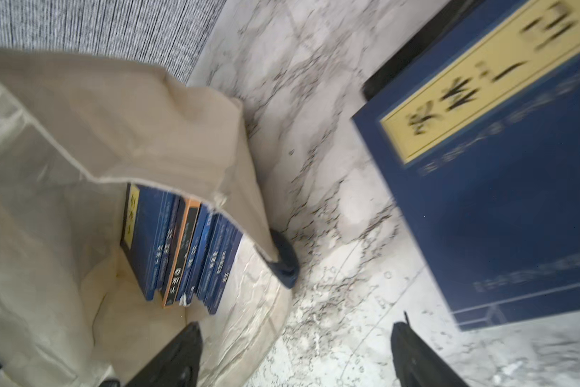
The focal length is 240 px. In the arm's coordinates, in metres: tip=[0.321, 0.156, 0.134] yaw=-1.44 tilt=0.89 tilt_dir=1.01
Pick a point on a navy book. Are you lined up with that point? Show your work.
Navy book: at (503, 131)
Spot straight below the gripper: (410, 284)
Offset right in the picture ≈ 0.061 m
Offset up in the picture ≈ 0.081 m
Picture right, in the arm's axes = (cos(yaw), sin(yaw)) = (cos(-1.44), sin(-1.44)) = (0.130, -0.991)
Picture up, in the arm's axes = (-sin(yaw), cos(yaw)) = (0.991, 0.130)
Move = offset right × picture right + offset up × picture up = 0.061 × (0.130, -0.991) + 0.081 × (0.991, 0.130) = (0.088, -0.050) m
New position = tip + move = (0.321, 0.156) + (0.088, -0.050) = (0.409, 0.106) m
Distance to move = √(0.088² + (-0.050)²) = 0.101 m
Lined up (within 0.02 m)? 0.101 ≥ 0.02, so no
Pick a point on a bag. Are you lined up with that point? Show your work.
Bag: at (34, 277)
Spot straight below the gripper: (410, 284)
Offset right in the picture ≈ -0.270 m
Offset up in the picture ≈ -0.009 m, ignoring height (the point only appears above the landing spot because of the viewpoint)
Picture right, in the arm's axes = (cos(yaw), sin(yaw)) = (cos(-1.44), sin(-1.44)) = (0.130, -0.991)
Picture up, in the arm's axes = (-sin(yaw), cos(yaw)) = (0.991, 0.130)
Move = offset right × picture right + offset up × picture up = -0.270 × (0.130, -0.991) + (-0.009) × (0.991, 0.130) = (-0.044, 0.266) m
New position = tip + move = (0.321, 0.156) + (-0.044, 0.266) = (0.277, 0.422) m
Distance to move = √((-0.044)² + 0.266²) = 0.270 m
Lined up (within 0.02 m)? 0.270 ≥ 0.02, so no
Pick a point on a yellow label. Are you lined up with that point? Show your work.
Yellow label: at (552, 27)
Spot straight below the gripper: (410, 284)
Offset right in the picture ≈ 0.075 m
Offset up in the picture ≈ 0.113 m
Picture right, in the arm's axes = (cos(yaw), sin(yaw)) = (cos(-1.44), sin(-1.44)) = (0.130, -0.991)
Picture up, in the arm's axes = (-sin(yaw), cos(yaw)) = (0.991, 0.130)
Move = offset right × picture right + offset up × picture up = 0.075 × (0.130, -0.991) + 0.113 × (0.991, 0.130) = (0.122, -0.060) m
New position = tip + move = (0.321, 0.156) + (0.122, -0.060) = (0.443, 0.096) m
Distance to move = √(0.122² + (-0.060)²) = 0.136 m
Lined up (within 0.02 m)? 0.136 ≥ 0.02, so no
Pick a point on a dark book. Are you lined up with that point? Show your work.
Dark book: at (187, 222)
Spot straight below the gripper: (410, 284)
Offset right in the picture ≈ -0.214 m
Offset up in the picture ≈ 0.040 m
Picture right, in the arm's axes = (cos(yaw), sin(yaw)) = (cos(-1.44), sin(-1.44)) = (0.130, -0.991)
Picture up, in the arm's axes = (-sin(yaw), cos(yaw)) = (0.991, 0.130)
Move = offset right × picture right + offset up × picture up = -0.214 × (0.130, -0.991) + 0.040 × (0.991, 0.130) = (0.012, 0.217) m
New position = tip + move = (0.321, 0.156) + (0.012, 0.217) = (0.333, 0.373) m
Distance to move = √(0.012² + 0.217²) = 0.217 m
Lined up (within 0.02 m)? 0.217 ≥ 0.02, so no
